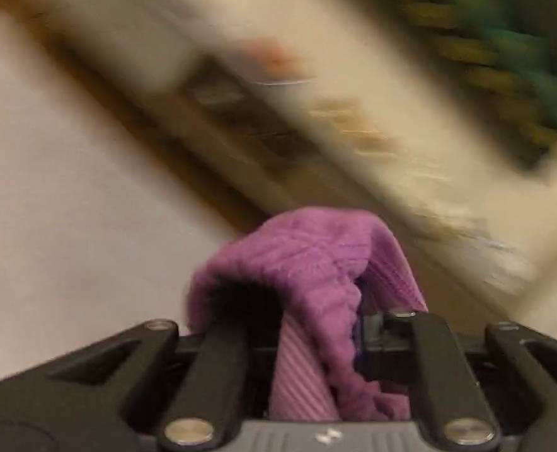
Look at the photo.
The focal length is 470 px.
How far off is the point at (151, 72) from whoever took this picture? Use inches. 58.5
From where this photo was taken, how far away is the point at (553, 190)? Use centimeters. 177.6
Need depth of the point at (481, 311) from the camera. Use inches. 65.8
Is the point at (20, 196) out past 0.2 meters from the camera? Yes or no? yes
